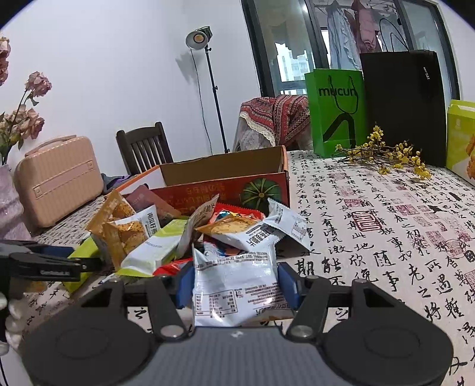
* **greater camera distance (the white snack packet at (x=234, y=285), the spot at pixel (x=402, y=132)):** the spot at pixel (x=402, y=132)
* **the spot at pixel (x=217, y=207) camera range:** 30cm
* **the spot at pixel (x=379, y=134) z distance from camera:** 39cm
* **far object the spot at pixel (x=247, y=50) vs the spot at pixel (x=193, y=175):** the spot at pixel (x=247, y=50)
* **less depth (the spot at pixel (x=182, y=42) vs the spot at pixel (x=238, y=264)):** the spot at pixel (x=238, y=264)
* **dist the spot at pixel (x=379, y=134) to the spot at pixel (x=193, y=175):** 46cm
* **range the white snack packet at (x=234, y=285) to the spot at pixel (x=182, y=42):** 224cm
